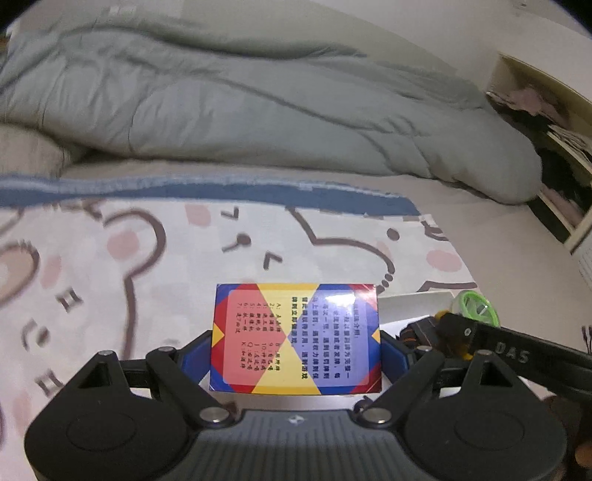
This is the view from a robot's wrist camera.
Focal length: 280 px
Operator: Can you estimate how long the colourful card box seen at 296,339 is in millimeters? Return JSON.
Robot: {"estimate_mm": 82}
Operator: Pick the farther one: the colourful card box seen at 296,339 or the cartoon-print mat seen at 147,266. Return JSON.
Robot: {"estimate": "cartoon-print mat"}
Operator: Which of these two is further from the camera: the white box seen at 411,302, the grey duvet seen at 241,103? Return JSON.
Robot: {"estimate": "grey duvet"}
